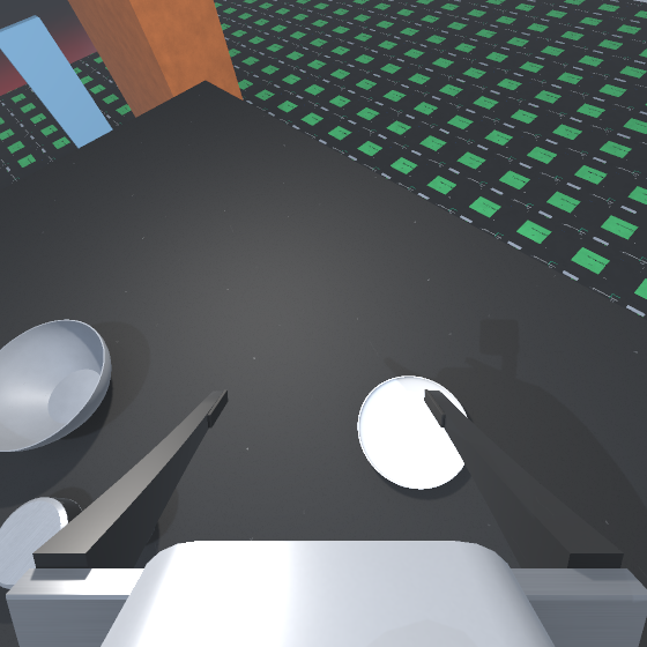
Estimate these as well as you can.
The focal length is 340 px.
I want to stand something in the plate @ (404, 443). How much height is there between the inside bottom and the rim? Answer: 10 mm
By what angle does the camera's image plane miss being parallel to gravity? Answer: 60 degrees
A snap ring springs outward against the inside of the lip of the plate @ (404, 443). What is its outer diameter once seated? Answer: 129 mm
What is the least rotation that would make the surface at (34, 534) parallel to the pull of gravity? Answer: 90 degrees
